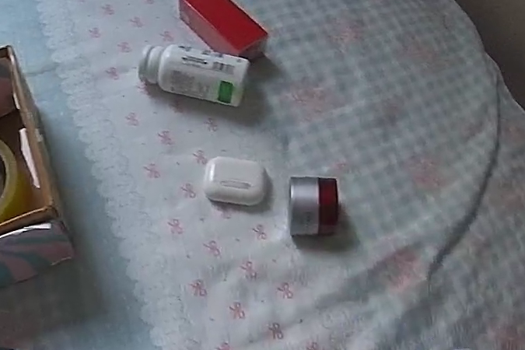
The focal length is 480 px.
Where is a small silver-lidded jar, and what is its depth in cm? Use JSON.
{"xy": [314, 205], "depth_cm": 39.8}
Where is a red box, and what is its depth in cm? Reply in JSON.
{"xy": [225, 19], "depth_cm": 46.2}
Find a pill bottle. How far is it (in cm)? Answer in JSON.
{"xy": [197, 73], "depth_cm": 43.4}
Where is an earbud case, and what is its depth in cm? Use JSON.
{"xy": [236, 180], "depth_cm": 43.3}
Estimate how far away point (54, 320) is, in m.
0.391
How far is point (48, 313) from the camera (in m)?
0.393
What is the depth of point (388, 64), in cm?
50.2
